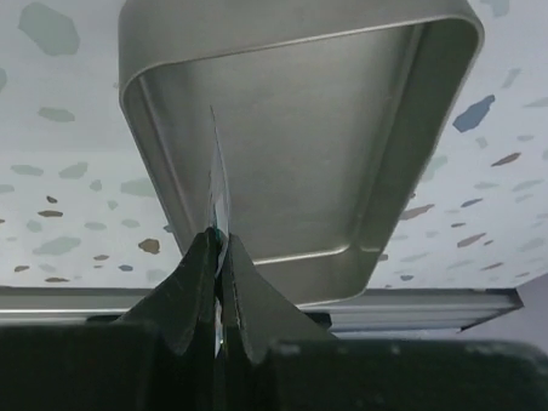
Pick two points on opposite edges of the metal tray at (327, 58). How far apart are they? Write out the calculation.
Physical size: about 8.9 cm
Opposite edges: (143, 157), (452, 105)
Size in pixels = sqrt((452 - 143)^2 + (157 - 105)^2) = 313 px
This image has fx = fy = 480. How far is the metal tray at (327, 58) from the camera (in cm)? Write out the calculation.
Depth = focal length * physical size / size in pixels = 480 * 8.9 / 313 = 13.6 cm
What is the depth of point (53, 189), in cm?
19.6
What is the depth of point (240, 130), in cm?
17.3
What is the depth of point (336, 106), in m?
0.171
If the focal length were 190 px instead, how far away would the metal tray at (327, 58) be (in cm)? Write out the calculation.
Depth = focal length * physical size / size in pixels = 190 * 8.9 / 313 = 5.4 cm
